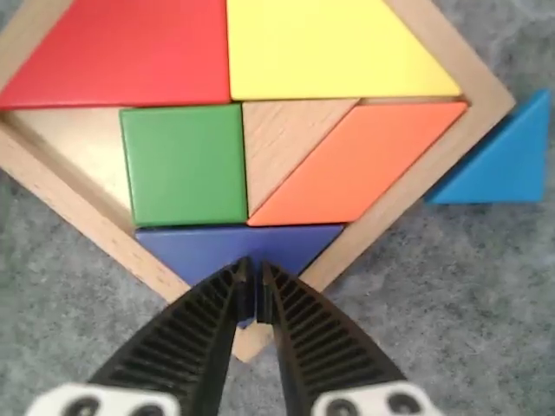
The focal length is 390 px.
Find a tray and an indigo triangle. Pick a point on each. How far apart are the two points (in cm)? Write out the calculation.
Tray: at (408, 187), depth ≈ 12.2 cm
Indigo triangle: at (235, 243), depth ≈ 12.3 cm
Offset in the image plane ≈ 5.6 cm
Depth offset = 12.3 − 12.2 = 0.1 cm
Distance = √(offset in the image plane² + depth offset²) = √(5.6² + 0.1²) = 5.6 cm
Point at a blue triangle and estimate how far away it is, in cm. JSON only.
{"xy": [499, 165], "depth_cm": 12.2}
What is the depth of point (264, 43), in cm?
11.1
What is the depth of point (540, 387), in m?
0.148
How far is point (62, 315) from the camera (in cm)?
13.7
